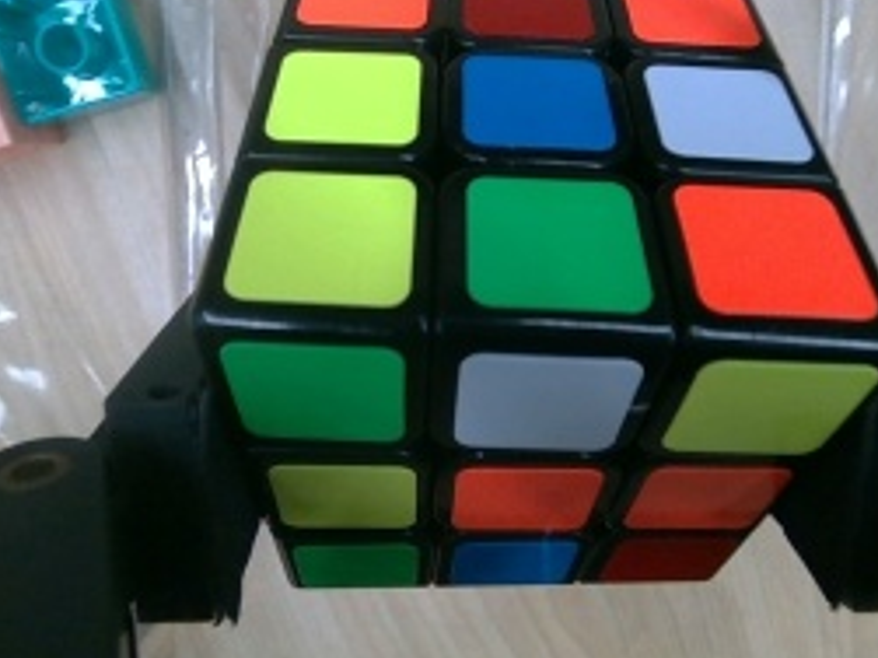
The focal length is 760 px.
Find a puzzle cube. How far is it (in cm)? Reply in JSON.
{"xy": [522, 285], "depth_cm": 6.7}
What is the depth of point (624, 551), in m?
0.10
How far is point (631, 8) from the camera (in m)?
0.09
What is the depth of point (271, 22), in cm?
21.5
